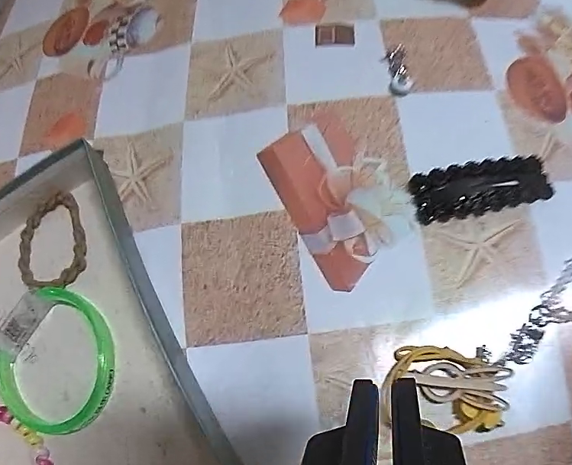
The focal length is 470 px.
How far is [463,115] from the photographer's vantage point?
0.856 feet

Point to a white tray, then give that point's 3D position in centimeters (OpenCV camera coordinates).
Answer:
[124, 242], at (-8.8, 0.4, 24.4)

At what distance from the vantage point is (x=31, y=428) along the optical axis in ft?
0.703

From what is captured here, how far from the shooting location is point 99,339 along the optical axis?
22.6 centimetres

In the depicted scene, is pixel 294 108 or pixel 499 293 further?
pixel 294 108

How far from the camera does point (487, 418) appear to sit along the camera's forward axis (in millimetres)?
204

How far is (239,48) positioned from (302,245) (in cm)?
14.4

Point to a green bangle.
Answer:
(101, 361)

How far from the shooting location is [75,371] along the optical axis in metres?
0.231

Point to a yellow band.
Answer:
(428,352)

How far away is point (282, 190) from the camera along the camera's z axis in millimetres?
257

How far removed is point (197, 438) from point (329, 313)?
9.2 cm

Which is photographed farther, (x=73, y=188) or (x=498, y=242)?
(x=73, y=188)

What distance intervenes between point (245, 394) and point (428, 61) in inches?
8.82

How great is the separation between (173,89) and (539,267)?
245mm

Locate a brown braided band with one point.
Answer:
[79, 239]

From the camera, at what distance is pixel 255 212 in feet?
0.837

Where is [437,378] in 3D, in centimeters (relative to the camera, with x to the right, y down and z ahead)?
(7.2, 7.1, 21.4)

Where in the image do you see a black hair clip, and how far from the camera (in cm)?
(481, 201), 23.6 cm

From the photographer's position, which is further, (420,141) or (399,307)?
(420,141)

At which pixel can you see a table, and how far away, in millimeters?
(246, 270), 245 millimeters

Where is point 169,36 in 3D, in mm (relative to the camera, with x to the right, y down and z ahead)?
(-88, -138, 310)

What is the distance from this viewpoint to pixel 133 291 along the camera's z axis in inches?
9.57
